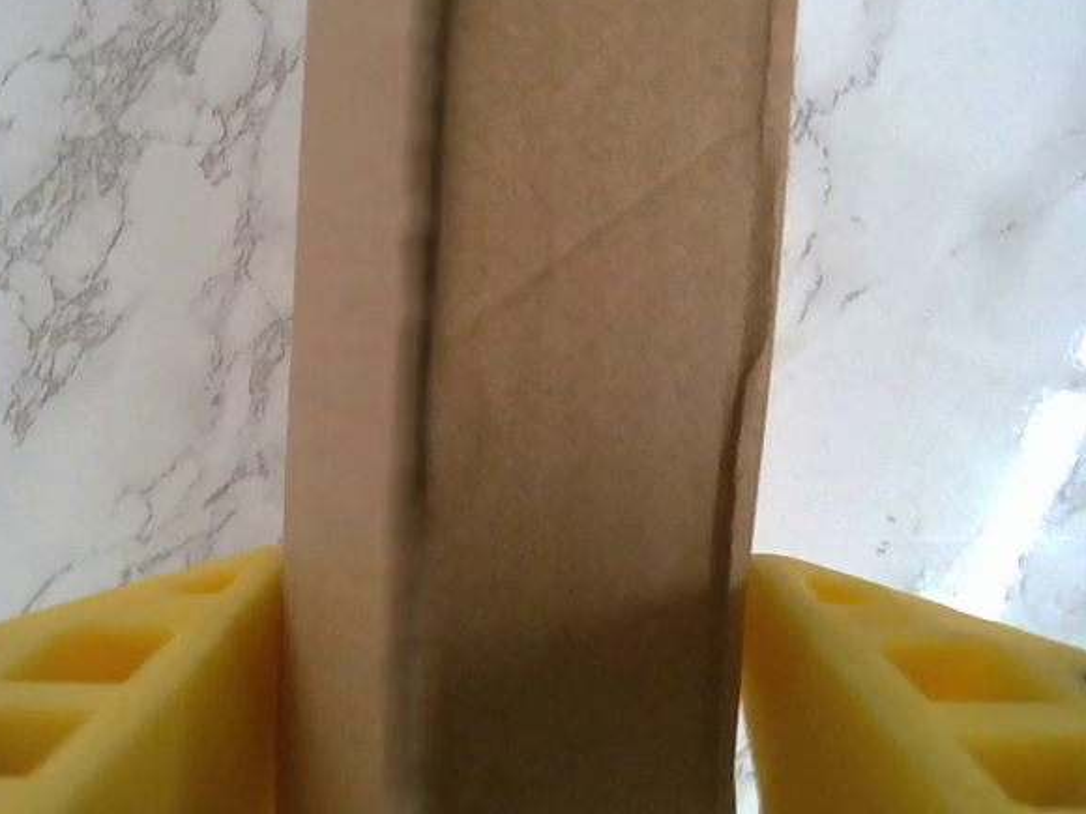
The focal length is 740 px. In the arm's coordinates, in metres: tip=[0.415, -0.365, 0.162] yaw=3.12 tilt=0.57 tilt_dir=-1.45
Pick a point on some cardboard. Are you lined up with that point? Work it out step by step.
Cardboard: at (557, 384)
Going straight down, the gripper lands at: (523, 590)
Offset right in the picture ≈ 0.005 m
Offset up in the picture ≈ 0.027 m
Picture right, in the arm's axes = (cos(yaw), sin(yaw)) = (cos(3.12), sin(3.12)) = (-1.000, 0.022)
Picture up, in the arm's axes = (-sin(yaw), cos(yaw)) = (-0.022, -1.000)
Move = offset right * picture right + offset up * picture up = 0.005 * (-1.000, 0.022) + 0.027 * (-0.022, -1.000) = (-0.006, -0.027) m
Target = tip + move = (0.415, -0.365) + (-0.006, -0.027) = (0.409, -0.392) m
Length of the move = sqrt((-0.006)^2 + (-0.027)^2) = 0.028 m
Lined up (within 0.02 m)? 0.028 >= 0.02, so no
